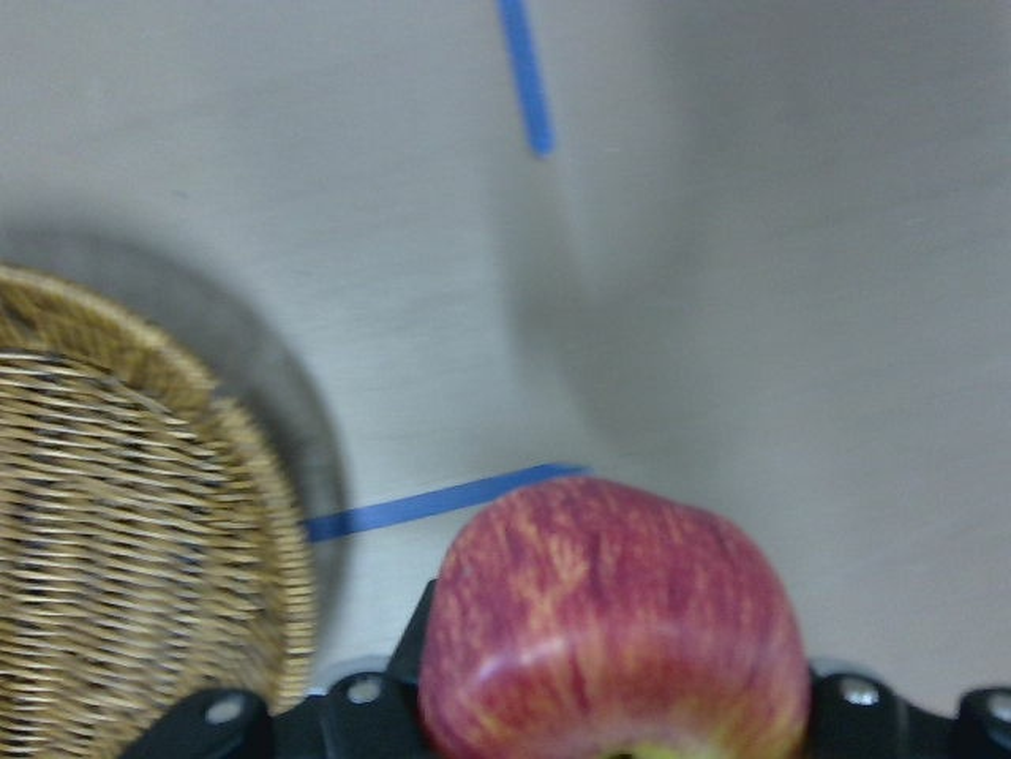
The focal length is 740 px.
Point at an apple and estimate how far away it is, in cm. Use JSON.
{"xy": [612, 623], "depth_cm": 9.8}
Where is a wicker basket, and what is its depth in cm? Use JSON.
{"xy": [155, 576], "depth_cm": 29.8}
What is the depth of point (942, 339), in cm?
27.9
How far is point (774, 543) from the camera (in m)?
0.297
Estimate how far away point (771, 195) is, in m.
0.270
